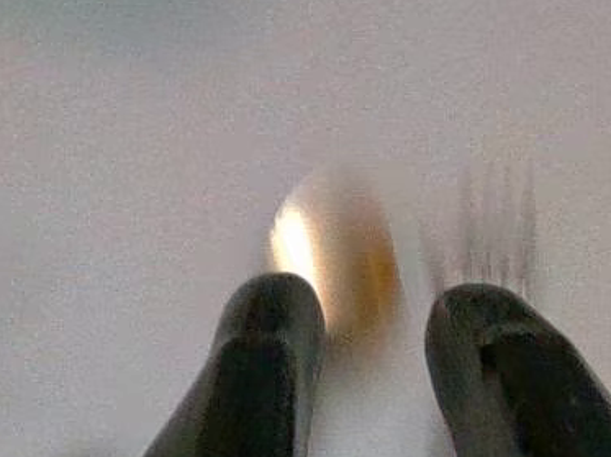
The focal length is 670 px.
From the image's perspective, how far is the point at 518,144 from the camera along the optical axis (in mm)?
254

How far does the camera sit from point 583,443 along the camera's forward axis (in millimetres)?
62

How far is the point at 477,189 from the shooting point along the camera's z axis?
0.785 feet

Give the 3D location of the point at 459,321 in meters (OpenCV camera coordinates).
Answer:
(0.021, 0.013, 0.088)

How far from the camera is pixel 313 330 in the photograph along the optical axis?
9.7 centimetres

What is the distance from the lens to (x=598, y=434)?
0.063 m

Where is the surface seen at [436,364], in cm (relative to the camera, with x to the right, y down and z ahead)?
(2.0, 2.1, 9.9)

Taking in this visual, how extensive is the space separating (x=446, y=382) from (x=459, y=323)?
10mm

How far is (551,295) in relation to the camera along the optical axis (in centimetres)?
20.5

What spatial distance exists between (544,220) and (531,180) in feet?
0.065

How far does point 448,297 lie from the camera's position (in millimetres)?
97

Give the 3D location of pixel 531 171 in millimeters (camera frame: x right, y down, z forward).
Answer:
(84, -21, 243)

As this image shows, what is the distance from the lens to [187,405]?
2.82 inches

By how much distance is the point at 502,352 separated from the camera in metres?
0.075
